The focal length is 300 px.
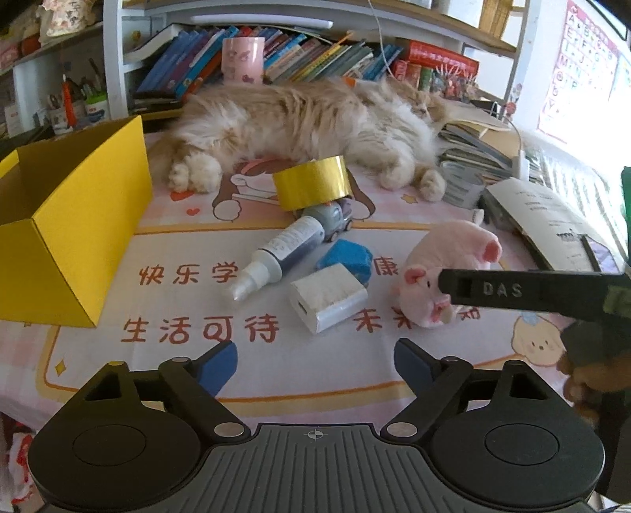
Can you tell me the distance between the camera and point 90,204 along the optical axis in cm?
18.8

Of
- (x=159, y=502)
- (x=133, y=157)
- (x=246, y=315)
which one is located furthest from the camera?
(x=133, y=157)

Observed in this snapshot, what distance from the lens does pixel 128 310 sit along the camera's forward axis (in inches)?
8.59

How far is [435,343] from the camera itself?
235 mm

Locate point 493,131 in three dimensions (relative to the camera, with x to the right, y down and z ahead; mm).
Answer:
(353, -281, 465)

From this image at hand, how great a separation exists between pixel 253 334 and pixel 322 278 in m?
0.070

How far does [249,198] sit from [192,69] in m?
0.446

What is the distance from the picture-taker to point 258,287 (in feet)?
0.783

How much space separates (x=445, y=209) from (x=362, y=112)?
19.8 cm

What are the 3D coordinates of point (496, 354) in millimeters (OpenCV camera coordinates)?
(166, 77, 230)

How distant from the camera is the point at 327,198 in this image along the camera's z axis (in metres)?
0.286

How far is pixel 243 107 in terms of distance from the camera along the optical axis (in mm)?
392

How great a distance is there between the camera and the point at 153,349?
0.652 feet

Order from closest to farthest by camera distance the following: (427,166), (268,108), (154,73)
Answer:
(268,108)
(427,166)
(154,73)

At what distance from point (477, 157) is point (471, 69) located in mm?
347

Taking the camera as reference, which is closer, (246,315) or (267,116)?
(246,315)

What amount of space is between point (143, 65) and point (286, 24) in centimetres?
35.3

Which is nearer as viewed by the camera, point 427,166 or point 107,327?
point 107,327

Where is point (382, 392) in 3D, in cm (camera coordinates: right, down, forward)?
(4.8, 8.8, 19.9)

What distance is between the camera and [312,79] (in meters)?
0.568

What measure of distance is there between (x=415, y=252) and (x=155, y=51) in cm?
66.9

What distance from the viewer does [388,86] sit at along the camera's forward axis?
0.459 metres

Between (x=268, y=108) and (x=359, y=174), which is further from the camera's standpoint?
(x=359, y=174)
